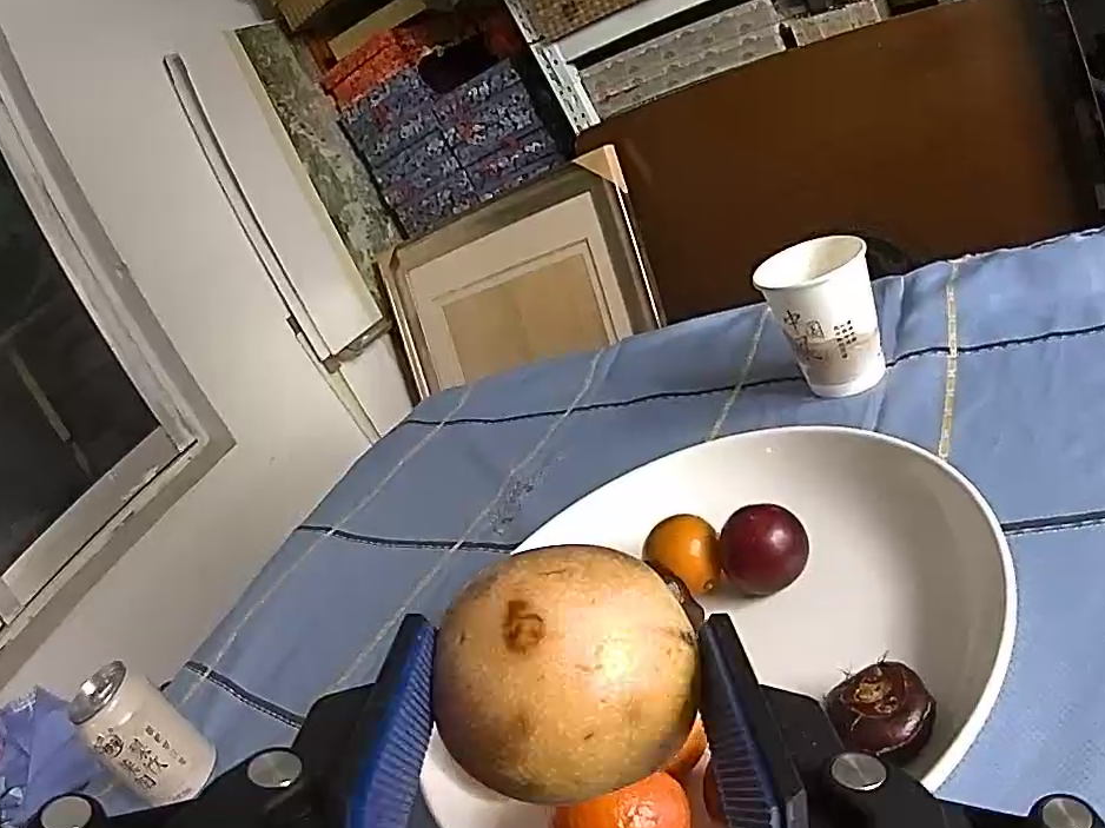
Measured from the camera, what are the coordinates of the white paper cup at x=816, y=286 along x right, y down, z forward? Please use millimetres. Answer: (139, -92, 386)
